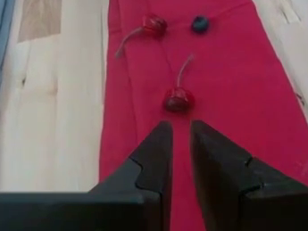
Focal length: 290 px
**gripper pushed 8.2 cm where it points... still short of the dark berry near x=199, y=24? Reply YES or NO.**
YES

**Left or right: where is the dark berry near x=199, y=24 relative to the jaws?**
right

